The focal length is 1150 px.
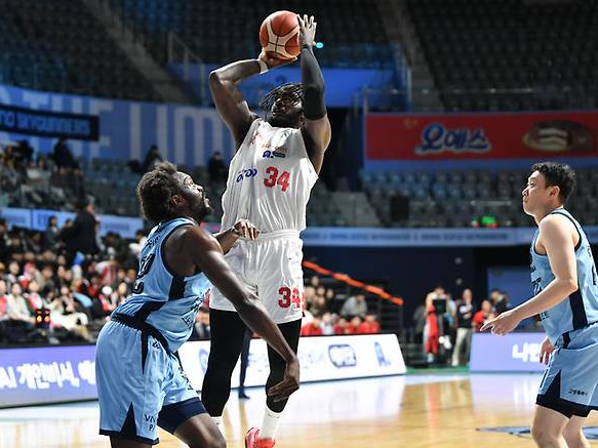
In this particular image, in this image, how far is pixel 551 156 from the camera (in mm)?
30433

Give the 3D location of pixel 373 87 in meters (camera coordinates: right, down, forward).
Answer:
(1.99, -3.63, 30.59)

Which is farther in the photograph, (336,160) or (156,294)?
(336,160)

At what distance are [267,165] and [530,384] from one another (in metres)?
10.6

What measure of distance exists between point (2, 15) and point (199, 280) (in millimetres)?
22585

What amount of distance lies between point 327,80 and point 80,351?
17.5 metres

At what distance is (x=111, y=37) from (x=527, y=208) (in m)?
23.8

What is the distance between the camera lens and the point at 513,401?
13416 millimetres

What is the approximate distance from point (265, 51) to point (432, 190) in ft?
73.6

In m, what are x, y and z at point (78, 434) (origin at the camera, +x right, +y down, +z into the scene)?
(-1.94, 1.85, 10.07)

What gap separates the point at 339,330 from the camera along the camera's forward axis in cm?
2167

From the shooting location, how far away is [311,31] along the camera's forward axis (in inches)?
264

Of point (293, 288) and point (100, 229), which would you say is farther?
point (100, 229)

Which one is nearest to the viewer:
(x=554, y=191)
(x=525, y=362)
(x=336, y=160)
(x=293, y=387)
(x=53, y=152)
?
(x=293, y=387)

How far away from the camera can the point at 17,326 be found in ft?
50.4

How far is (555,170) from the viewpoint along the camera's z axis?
19.8ft

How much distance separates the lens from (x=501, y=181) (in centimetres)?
2940

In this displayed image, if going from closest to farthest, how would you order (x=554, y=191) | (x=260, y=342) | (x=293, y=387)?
(x=293, y=387) → (x=554, y=191) → (x=260, y=342)

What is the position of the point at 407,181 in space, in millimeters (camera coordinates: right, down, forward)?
(2777, -1074, 29398)

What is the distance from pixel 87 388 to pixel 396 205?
49.6 ft

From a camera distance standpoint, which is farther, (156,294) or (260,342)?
(260,342)

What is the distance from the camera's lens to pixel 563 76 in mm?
30891

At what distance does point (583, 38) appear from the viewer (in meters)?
31.9
